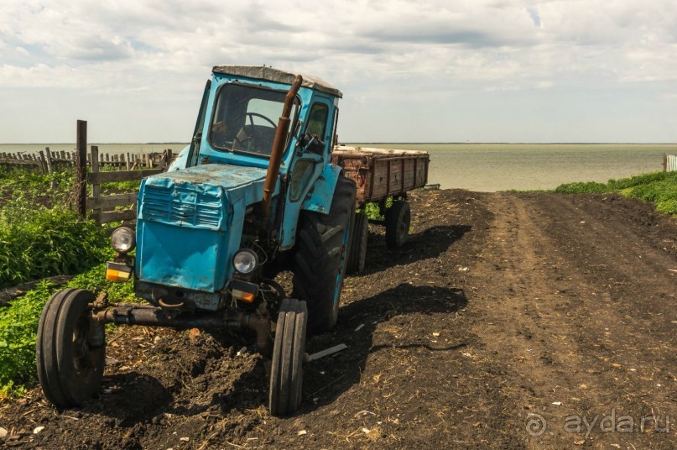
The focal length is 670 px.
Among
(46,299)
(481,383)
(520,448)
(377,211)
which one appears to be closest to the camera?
(520,448)

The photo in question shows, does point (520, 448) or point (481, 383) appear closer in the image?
point (520, 448)

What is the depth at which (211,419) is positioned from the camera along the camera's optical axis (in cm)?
514

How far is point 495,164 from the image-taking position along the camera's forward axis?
65.9 m

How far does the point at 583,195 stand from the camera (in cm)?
2250

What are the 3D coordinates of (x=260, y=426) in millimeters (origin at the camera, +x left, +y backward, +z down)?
(585, -5055, 1506)

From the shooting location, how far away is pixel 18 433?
477 cm

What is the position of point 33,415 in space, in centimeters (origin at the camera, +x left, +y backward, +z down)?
(228, -504, 142)

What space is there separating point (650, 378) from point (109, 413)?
450 centimetres

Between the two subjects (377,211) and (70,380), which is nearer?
(70,380)

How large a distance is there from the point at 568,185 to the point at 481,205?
1050cm

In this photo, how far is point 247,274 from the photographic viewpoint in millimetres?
5500

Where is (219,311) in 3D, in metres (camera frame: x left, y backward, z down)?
(0.94, -5.33, 0.69)

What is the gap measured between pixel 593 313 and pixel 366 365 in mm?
3397

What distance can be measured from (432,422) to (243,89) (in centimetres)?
383

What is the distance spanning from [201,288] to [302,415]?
1.24 meters

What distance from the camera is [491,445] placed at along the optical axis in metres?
4.58

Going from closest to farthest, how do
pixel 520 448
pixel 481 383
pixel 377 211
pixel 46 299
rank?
pixel 520 448
pixel 481 383
pixel 46 299
pixel 377 211

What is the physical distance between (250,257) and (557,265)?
6934mm

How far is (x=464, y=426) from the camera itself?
4832mm

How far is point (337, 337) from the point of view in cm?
705

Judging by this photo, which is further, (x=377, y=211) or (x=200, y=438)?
(x=377, y=211)

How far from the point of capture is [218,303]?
5.18 meters
